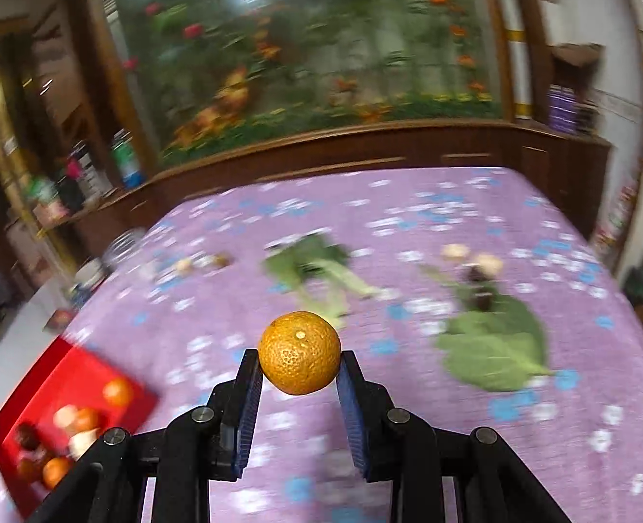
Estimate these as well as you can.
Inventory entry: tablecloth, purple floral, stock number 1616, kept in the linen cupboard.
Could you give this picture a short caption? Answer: A robotic gripper holds an orange citrus fruit above a table with a purple floral cloth.
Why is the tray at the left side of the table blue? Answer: The tray at the left is actually red, not blue.
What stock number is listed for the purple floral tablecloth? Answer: The tablecloth's stock number is listed as 1616.
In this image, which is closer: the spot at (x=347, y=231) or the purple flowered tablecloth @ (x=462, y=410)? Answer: the purple flowered tablecloth @ (x=462, y=410)
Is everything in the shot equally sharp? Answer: No, the fruit and gripper look fairly sharp while the table and background are blurry.
